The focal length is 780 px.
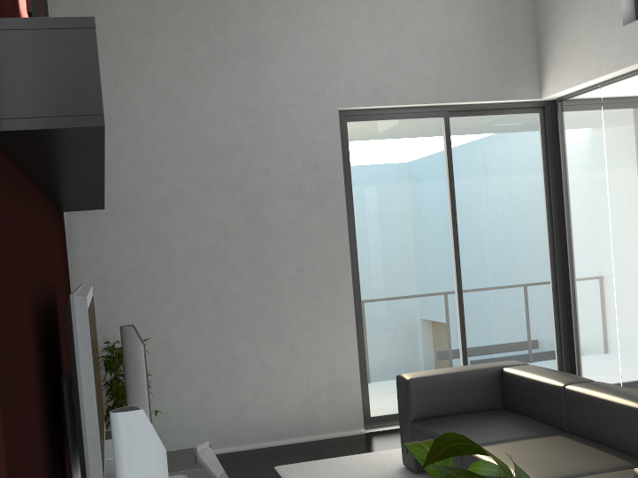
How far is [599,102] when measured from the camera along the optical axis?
650 cm

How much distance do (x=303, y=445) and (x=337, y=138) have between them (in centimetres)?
252

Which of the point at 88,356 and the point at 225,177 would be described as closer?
the point at 88,356

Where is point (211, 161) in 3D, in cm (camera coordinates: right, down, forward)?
(-85, -62, 622)

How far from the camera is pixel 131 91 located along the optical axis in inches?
239

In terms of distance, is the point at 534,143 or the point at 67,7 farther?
the point at 534,143

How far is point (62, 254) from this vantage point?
519 cm

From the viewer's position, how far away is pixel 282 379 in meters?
6.33

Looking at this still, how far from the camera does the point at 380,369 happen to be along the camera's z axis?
666 centimetres

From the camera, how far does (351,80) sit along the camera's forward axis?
21.5 feet

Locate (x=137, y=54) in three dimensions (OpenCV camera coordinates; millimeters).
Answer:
(-1410, -1435, 6090)

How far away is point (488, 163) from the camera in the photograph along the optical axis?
7002mm

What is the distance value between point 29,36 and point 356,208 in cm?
469

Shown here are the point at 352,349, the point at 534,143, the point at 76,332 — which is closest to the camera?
the point at 76,332

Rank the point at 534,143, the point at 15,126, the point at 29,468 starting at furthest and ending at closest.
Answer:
the point at 534,143 > the point at 29,468 > the point at 15,126

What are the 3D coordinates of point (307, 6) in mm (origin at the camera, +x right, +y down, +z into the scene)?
(-97, -1890, 6467)

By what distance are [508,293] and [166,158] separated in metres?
3.20

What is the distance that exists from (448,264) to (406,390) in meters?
1.87

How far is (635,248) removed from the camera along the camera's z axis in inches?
243

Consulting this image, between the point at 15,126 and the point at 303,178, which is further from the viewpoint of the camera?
the point at 303,178

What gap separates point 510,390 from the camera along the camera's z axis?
5270 mm

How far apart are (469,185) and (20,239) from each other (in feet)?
16.2

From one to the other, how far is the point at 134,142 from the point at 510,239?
336 centimetres
